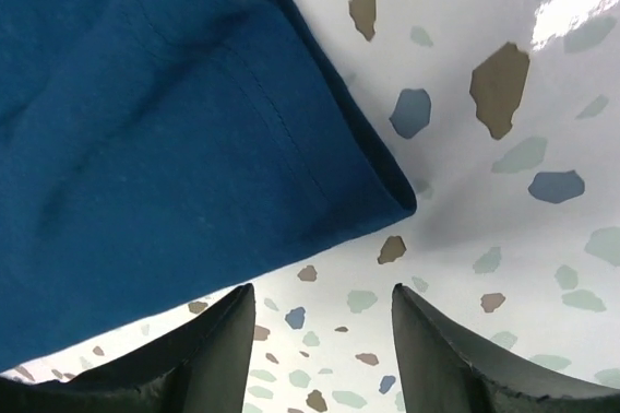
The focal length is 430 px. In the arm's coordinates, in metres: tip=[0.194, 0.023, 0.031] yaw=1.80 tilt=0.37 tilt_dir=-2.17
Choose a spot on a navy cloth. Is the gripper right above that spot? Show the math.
Navy cloth: pixel (170, 145)
Spot straight below the gripper: (339, 250)
Error right in the picture ≈ -0.062 m
Error up in the picture ≈ 0.040 m
Picture right, in the arm's axes = (cos(yaw), sin(yaw)) = (cos(1.80), sin(1.80)) = (-0.227, 0.974)
Picture up, in the arm's axes = (-sin(yaw), cos(yaw)) = (-0.974, -0.227)
Move = error right × picture right + error up × picture up = -0.062 × (-0.227, 0.974) + 0.040 × (-0.974, -0.227) = (-0.025, -0.069) m
New position = tip + move = (0.194, 0.023) + (-0.025, -0.069) = (0.169, -0.046) m
Distance to move = √((-0.025)² + (-0.069)²) = 0.073 m
Lined up (within 0.02 m)? 0.073 ≥ 0.02, so no
